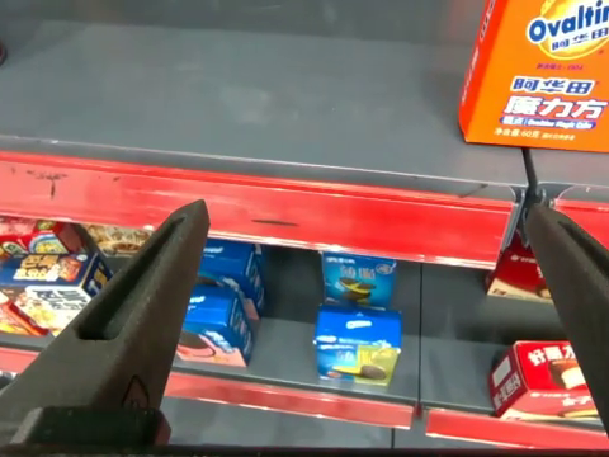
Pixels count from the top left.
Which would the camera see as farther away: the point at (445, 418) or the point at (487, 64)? That would be the point at (445, 418).
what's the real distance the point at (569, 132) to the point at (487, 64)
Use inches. roughly 2.5 in
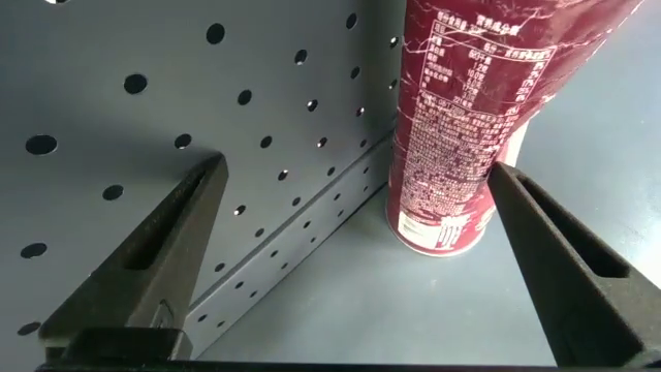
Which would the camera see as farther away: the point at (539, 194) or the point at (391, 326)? That would be the point at (391, 326).
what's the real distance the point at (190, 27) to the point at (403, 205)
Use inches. roughly 5.5 in
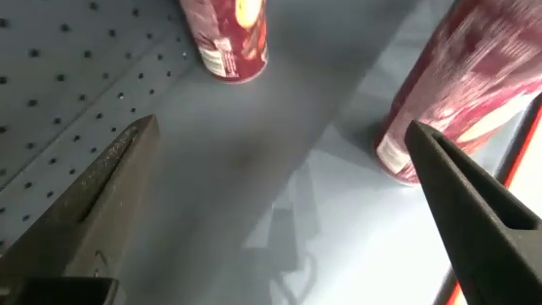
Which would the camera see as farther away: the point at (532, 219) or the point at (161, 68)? That would be the point at (161, 68).
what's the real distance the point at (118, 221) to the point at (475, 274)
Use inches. roughly 3.8 in
